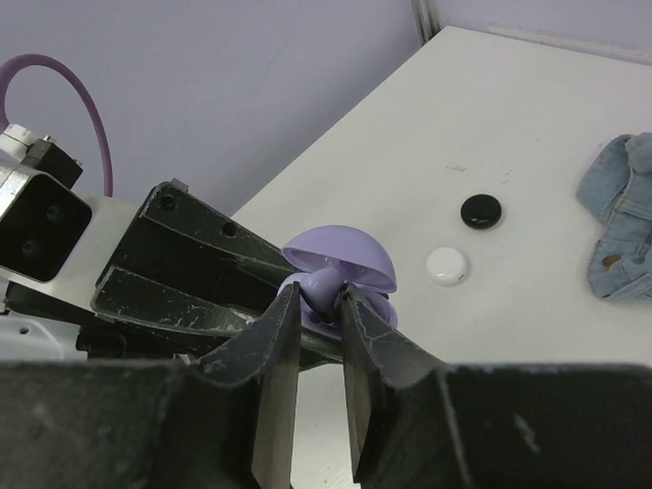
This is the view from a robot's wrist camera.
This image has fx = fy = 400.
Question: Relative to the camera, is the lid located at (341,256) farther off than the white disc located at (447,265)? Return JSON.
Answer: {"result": false}

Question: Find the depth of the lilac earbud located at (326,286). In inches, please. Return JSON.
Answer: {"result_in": 5.8}

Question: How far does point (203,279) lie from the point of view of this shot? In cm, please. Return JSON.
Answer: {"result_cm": 20.5}

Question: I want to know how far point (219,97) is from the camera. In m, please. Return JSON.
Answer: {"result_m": 0.643}

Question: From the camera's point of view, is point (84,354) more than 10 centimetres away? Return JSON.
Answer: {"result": true}

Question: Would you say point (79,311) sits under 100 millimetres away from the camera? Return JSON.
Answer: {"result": false}

